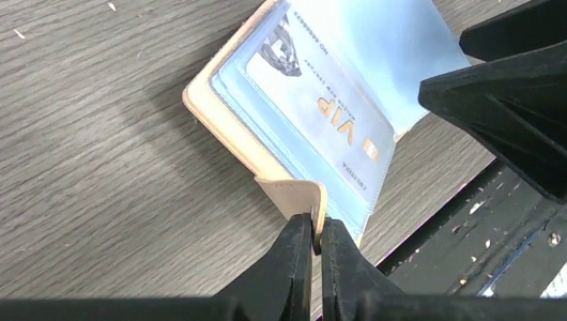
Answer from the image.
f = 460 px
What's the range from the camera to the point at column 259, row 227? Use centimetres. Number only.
22
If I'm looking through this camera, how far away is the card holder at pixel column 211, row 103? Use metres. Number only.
0.18
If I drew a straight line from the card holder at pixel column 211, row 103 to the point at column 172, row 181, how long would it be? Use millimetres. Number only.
43
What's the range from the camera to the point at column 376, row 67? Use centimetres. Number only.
23
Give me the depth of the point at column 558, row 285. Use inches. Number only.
13
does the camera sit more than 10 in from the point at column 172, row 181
No.
